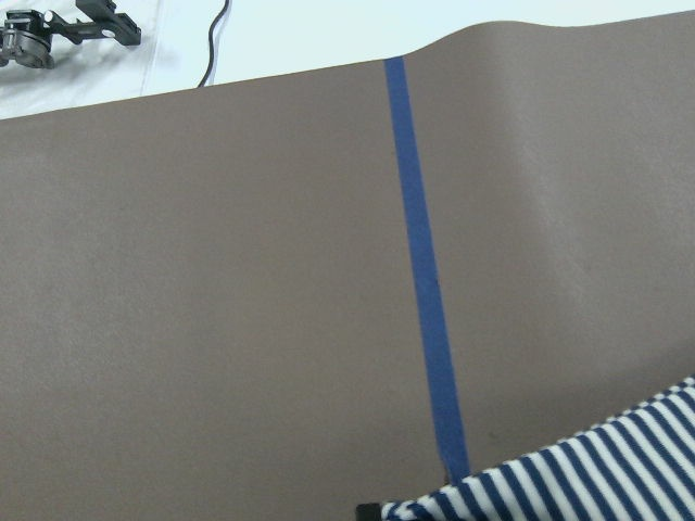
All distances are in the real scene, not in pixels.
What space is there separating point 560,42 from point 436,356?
177 millimetres

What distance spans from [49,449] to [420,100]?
229mm

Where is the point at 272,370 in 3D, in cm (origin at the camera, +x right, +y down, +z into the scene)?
(-3.1, 4.3, 20.4)

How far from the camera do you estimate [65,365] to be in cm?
22.0

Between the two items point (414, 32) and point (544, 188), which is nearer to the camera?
point (544, 188)

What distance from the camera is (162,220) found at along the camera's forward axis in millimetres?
247

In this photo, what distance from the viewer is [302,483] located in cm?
18.3

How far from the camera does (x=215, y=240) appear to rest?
0.776 feet

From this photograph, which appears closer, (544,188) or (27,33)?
(544,188)

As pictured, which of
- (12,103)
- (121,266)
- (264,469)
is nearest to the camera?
(264,469)

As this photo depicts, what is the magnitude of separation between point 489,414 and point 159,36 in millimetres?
460

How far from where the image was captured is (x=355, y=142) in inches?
9.80

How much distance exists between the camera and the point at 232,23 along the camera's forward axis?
47.2 centimetres

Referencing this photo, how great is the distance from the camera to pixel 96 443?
7.95 inches

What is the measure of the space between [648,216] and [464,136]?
0.086 m

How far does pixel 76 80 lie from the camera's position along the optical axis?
0.465m

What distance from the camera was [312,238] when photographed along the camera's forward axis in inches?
9.00

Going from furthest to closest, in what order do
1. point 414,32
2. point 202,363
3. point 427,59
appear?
1. point 414,32
2. point 427,59
3. point 202,363

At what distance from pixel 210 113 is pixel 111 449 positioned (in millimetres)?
173

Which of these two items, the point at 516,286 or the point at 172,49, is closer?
the point at 516,286

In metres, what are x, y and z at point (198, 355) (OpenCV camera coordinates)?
(-0.063, 0.039, 0.212)

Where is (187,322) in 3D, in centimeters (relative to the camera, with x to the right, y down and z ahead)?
(-7.0, 2.6, 22.0)
